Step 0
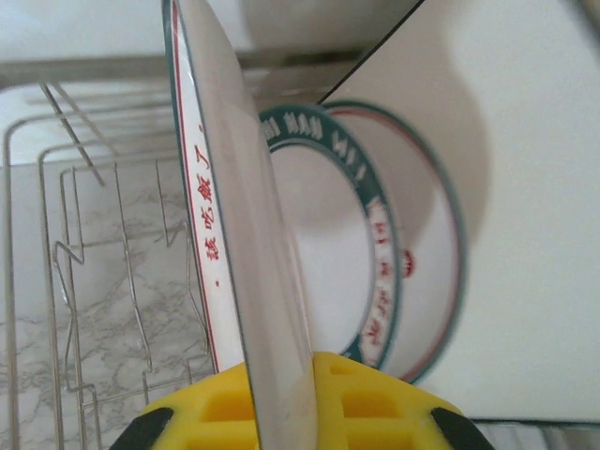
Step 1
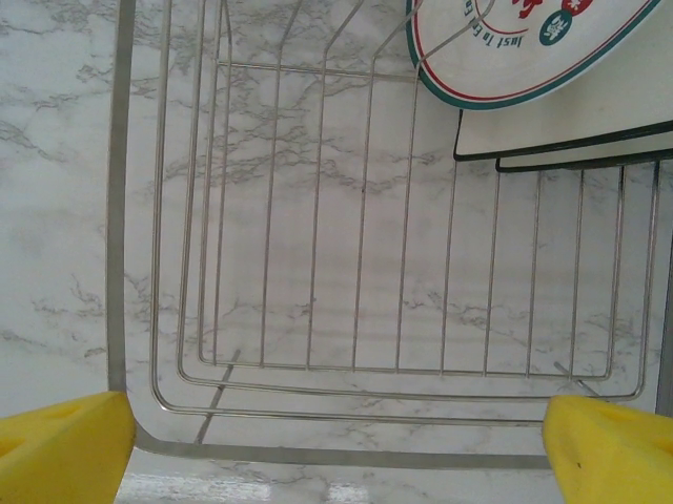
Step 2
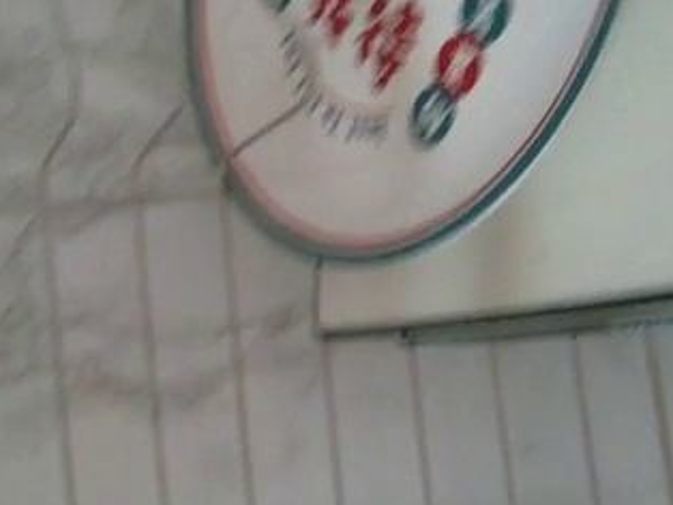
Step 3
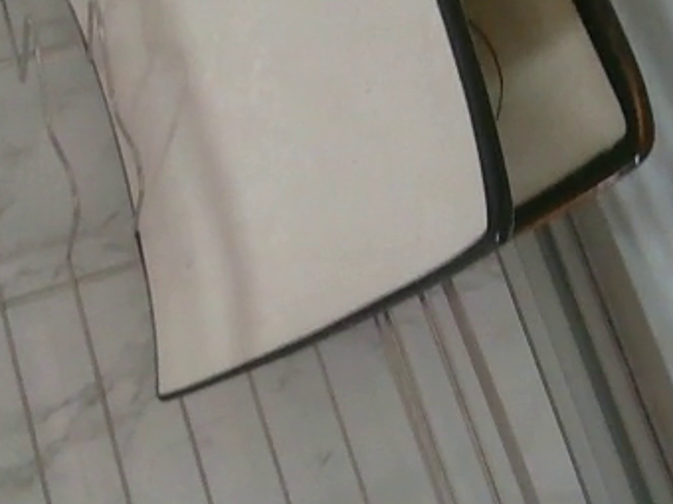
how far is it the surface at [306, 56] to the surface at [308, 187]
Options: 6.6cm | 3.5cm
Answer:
3.5cm
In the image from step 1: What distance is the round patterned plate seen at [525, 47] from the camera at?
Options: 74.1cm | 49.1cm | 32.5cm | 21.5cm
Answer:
21.5cm
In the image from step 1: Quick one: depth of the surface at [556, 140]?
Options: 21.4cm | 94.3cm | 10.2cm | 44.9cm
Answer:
21.4cm
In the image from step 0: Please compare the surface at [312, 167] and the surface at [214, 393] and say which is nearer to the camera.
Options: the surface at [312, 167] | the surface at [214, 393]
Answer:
the surface at [214, 393]
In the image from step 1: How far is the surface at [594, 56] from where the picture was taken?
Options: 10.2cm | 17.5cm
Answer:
17.5cm
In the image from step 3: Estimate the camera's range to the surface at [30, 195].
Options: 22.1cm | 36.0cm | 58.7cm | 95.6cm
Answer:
36.0cm
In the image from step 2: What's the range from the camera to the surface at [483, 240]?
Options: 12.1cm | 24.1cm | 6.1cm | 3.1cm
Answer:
24.1cm
